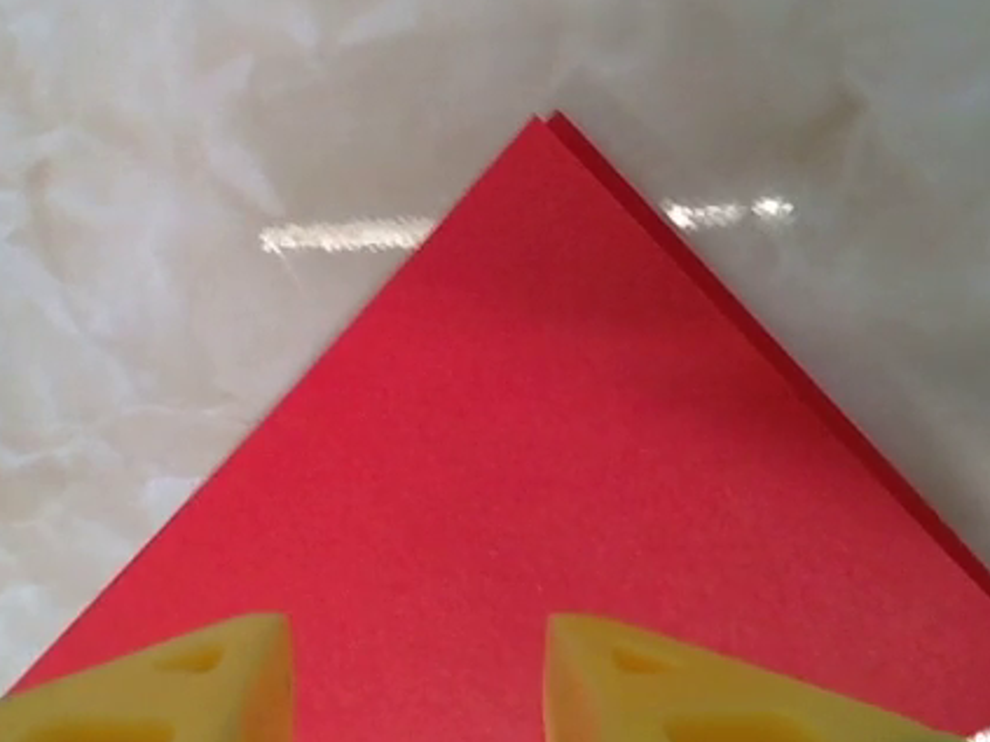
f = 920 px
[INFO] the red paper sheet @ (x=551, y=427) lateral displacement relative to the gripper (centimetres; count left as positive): -2
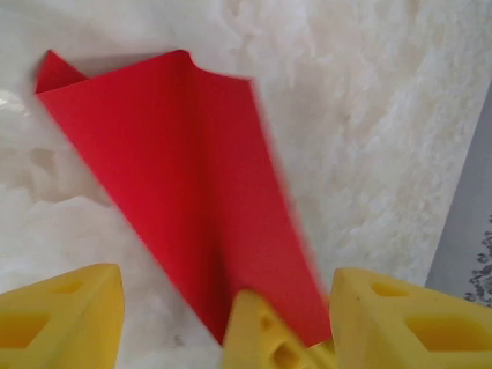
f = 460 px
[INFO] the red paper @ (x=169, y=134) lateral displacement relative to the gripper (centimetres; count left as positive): 3
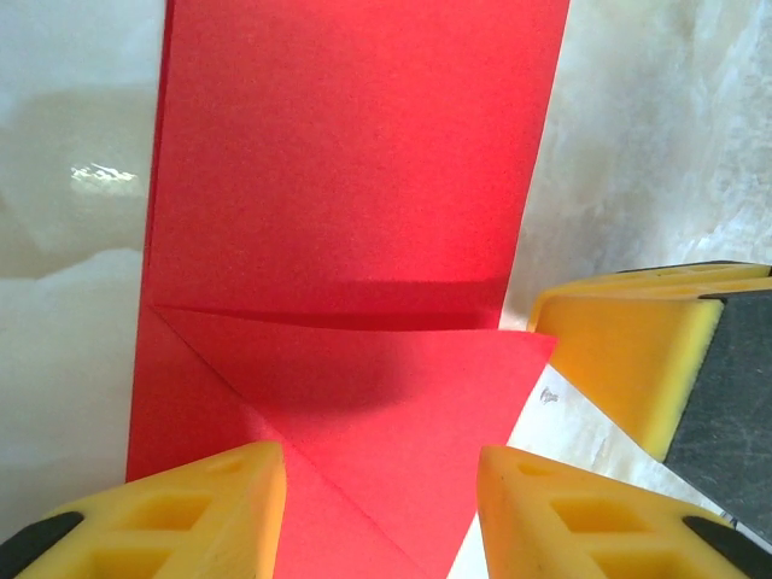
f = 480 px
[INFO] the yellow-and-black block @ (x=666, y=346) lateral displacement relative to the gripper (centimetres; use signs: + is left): -5
